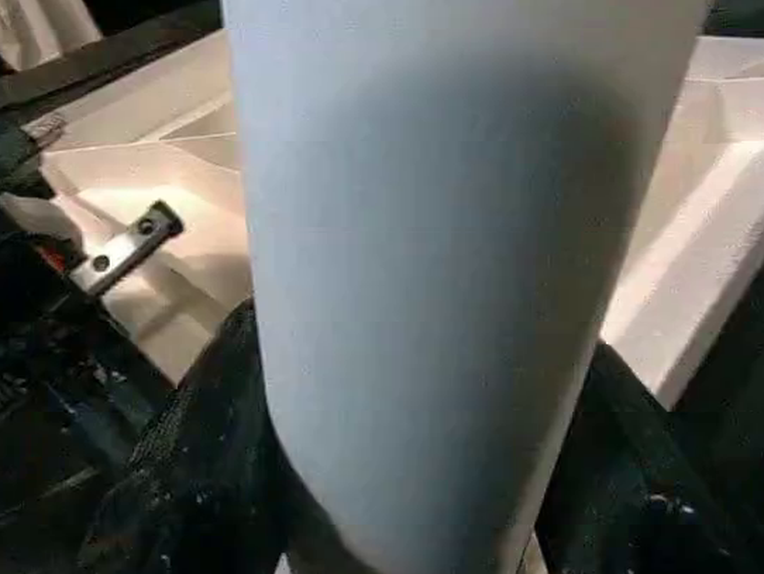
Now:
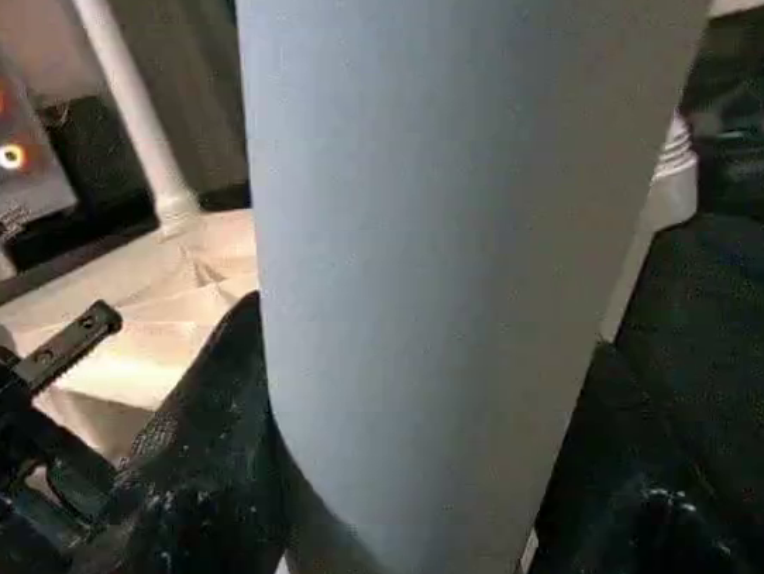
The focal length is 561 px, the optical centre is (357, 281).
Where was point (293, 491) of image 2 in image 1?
on the gripper
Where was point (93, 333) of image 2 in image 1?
[152, 241]
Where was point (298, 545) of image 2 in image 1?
on the gripper
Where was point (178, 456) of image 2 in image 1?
on the gripper
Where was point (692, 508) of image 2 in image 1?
on the gripper
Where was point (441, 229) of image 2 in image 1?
out of view
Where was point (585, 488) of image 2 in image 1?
on the gripper
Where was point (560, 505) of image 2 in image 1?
on the gripper
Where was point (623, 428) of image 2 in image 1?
on the gripper
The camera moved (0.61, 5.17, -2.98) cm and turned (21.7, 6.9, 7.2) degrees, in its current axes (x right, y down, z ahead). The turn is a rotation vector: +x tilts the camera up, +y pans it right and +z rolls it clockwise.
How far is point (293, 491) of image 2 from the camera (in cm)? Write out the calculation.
In image 1: it moves with the camera, so can't triangulate
Depth ≈ 7.3 cm
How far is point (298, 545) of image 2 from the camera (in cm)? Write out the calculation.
In image 1: it moves with the camera, so can't triangulate
Depth ≈ 7.7 cm
